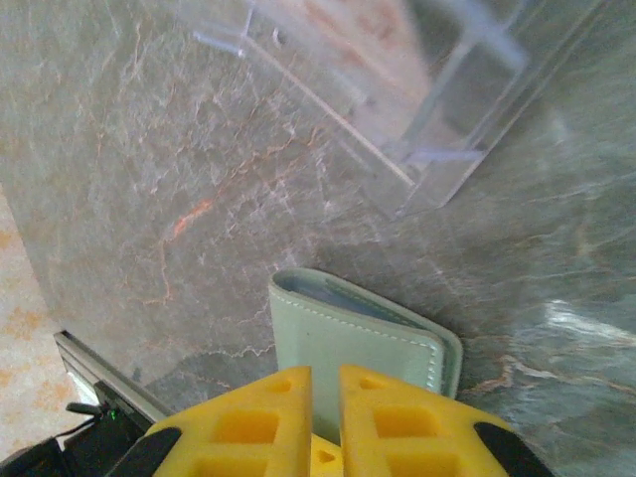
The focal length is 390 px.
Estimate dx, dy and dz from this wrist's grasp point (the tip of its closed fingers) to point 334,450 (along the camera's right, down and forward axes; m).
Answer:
(0.004, 0.046, 0.052)

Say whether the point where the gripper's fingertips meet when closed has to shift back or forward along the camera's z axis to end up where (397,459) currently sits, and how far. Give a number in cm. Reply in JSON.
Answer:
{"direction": "back", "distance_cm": 3.6}

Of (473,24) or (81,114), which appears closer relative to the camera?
(473,24)

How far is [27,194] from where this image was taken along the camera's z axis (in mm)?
484

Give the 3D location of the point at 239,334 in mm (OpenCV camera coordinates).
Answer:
(-47, 57, 223)

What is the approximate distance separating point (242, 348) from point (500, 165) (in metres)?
0.177

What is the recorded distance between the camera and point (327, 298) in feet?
0.510

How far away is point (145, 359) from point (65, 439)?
0.160 meters

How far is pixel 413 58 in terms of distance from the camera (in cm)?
10.8

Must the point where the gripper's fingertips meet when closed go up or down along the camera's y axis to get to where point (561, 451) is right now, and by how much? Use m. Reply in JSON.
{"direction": "down", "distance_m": 0.029}

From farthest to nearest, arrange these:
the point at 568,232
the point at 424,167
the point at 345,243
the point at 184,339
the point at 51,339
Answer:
the point at 51,339
the point at 184,339
the point at 345,243
the point at 424,167
the point at 568,232

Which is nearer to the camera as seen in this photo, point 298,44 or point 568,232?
point 568,232

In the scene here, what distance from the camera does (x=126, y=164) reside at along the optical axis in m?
0.257

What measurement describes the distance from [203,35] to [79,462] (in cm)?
44.6

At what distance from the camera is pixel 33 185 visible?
0.449 meters

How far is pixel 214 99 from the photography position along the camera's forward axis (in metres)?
0.174

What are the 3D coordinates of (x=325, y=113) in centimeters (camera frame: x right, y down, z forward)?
(0.1, -4.2, 13.5)

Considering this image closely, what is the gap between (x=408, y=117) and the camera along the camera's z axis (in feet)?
0.376

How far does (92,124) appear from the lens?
0.276m

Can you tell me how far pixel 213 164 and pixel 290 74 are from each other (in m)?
0.069

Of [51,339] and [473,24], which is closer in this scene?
[473,24]

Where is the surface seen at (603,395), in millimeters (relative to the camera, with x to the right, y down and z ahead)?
(74, 42, 102)

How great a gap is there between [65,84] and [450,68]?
30.2 centimetres

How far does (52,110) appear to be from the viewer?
0.325 metres

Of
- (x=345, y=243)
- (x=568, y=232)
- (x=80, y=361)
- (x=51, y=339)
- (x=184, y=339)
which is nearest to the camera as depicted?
(x=568, y=232)

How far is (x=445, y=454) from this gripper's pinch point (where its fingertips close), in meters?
0.040
